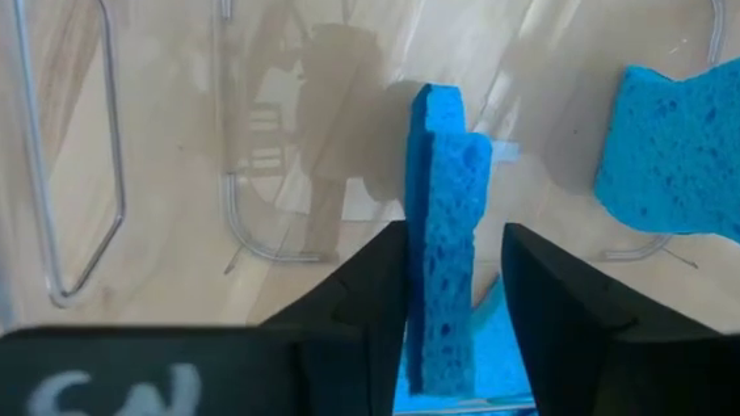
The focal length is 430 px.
In this wrist-cam shot, is the blue sponge at pixel (718, 167) on the left or the right side of the fingers?
right
Question for the scene: gripper goes 0.02m ahead in its facing direction — is the blue sponge at pixel (718, 167) still beyond it? (Y/N)
Y
